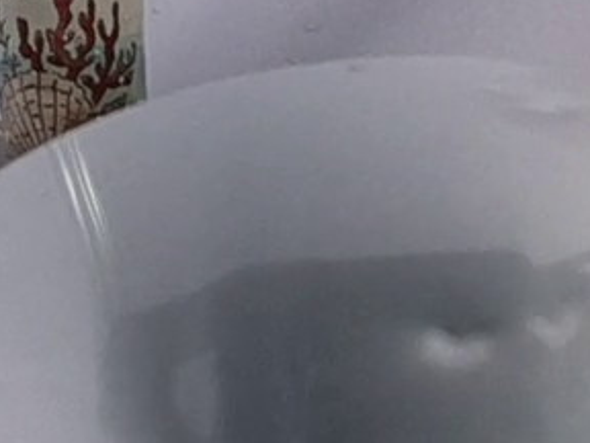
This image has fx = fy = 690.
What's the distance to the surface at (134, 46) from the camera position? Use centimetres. About 35.2 centimetres
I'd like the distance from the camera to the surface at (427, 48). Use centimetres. About 57.9 centimetres
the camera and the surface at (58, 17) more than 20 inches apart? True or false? False
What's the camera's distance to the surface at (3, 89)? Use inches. About 13.3 inches
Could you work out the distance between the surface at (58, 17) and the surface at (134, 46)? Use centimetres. About 4.7 centimetres
